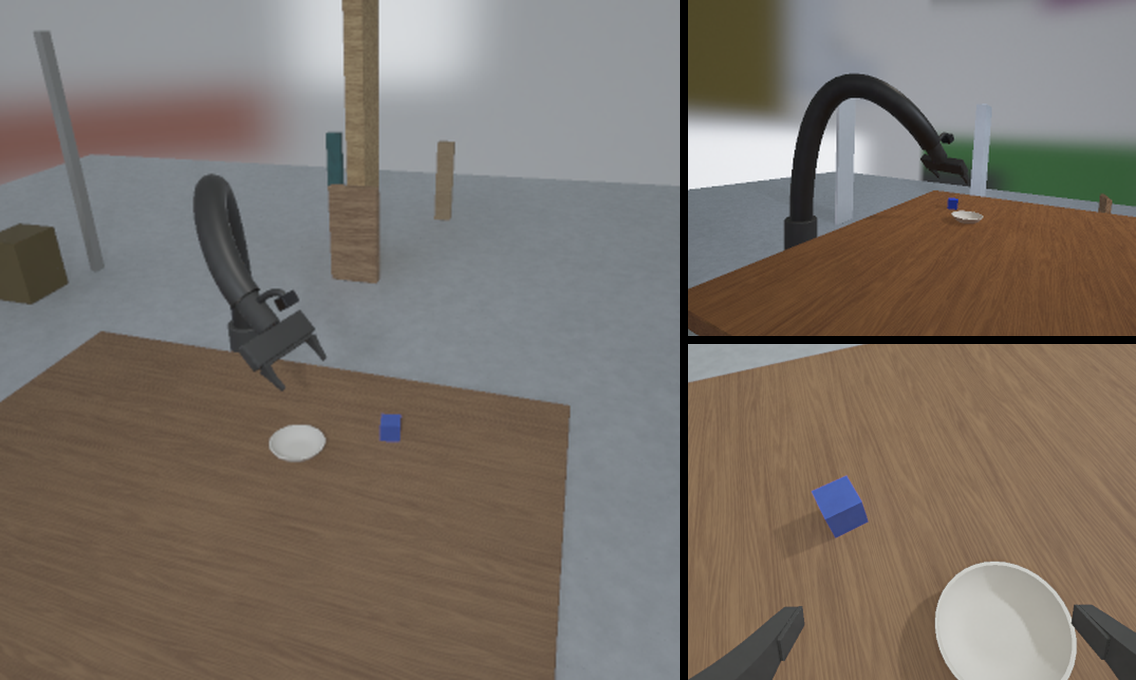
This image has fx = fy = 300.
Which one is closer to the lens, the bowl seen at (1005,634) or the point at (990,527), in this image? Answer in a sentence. The bowl seen at (1005,634) sits closer.
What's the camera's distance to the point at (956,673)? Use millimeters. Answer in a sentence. I'd say 206 mm.
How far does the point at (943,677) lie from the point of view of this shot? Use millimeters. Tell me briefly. Depth: 226 mm.
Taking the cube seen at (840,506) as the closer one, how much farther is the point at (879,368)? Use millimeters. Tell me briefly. 175 mm behind.
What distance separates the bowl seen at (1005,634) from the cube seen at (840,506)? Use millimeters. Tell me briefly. Estimated: 177 mm.
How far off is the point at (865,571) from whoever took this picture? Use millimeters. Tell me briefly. Maybe 274 mm.
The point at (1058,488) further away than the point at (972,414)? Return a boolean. False
